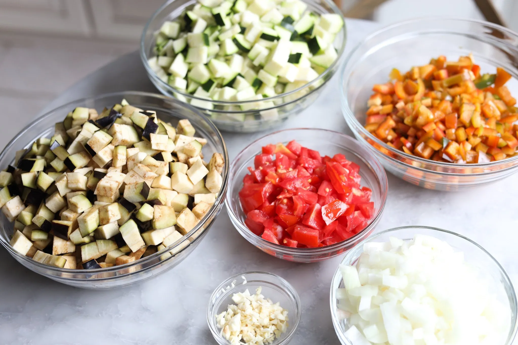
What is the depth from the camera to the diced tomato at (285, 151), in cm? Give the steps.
Edge pixels: (275, 148), (297, 156)
Actual size across the line of sight ≈ 2.6 cm
Apparent size = √((297 - 275)² + (156 - 148)²) = 23 px
Focal length ≈ 790 px
Distance from the camera = focal length · actual size / apparent size = 790 · 2.6 / 23 = 89.3 cm
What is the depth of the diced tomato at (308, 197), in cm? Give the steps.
Edge pixels: (297, 191), (317, 198)
Actual size across the line of sight ≈ 2.2 cm
Apparent size = √((317 - 297)² + (198 - 191)²) = 21 px
Distance from the camera = focal length · actual size / apparent size = 790 · 2.2 / 21 = 82.8 cm
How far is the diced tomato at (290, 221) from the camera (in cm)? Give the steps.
Edge pixels: (278, 218), (299, 218)
Actual size across the line of sight ≈ 2.2 cm
Apparent size = 299 - 278 = 21 px
Distance from the camera = focal length · actual size / apparent size = 790 · 2.2 / 21 = 82.8 cm
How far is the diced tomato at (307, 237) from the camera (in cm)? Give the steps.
Edge pixels: (291, 234), (318, 242)
Actual size across the line of sight ≈ 2.8 cm
Apparent size = √((318 - 291)² + (242 - 234)²) = 28 px
Distance from the camera = focal length · actual size / apparent size = 790 · 2.8 / 28 = 79.0 cm
